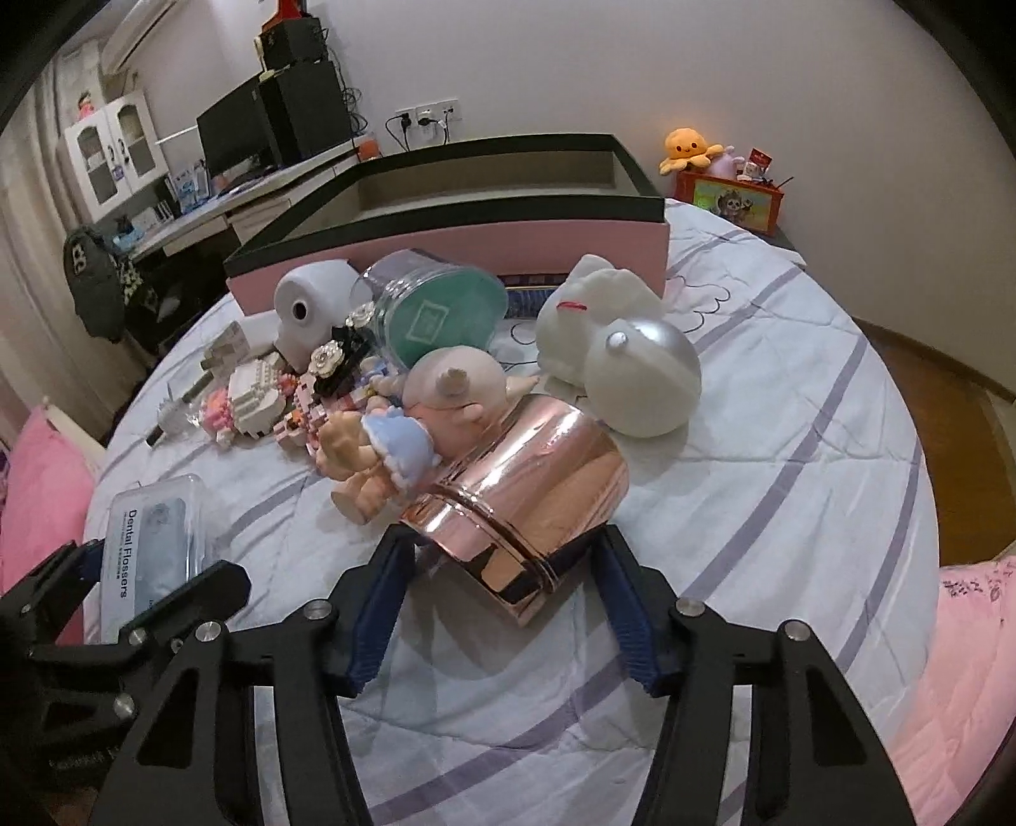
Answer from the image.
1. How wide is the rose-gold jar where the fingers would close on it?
35 millimetres.
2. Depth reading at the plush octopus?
810 millimetres.
